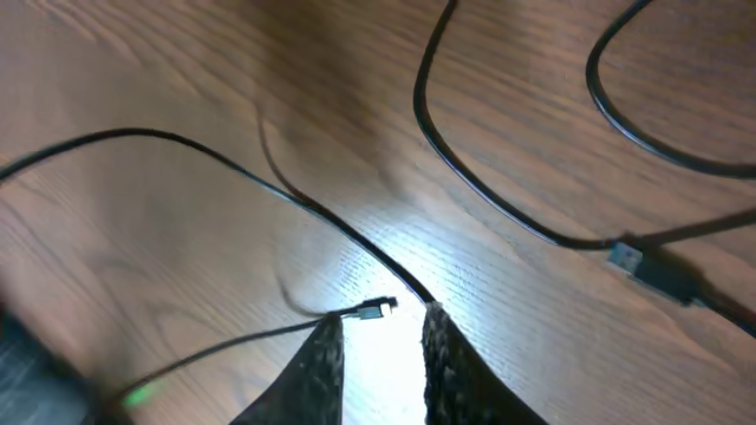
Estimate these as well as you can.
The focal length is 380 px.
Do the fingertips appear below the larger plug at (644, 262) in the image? yes
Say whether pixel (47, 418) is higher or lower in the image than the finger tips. lower
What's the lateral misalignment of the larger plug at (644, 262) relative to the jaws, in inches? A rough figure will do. right by 5 inches
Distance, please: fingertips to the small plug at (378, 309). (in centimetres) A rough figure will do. around 17 centimetres
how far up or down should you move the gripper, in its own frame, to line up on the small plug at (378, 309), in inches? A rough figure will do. down by 4 inches
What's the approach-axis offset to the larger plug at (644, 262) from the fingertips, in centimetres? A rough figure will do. around 10 centimetres
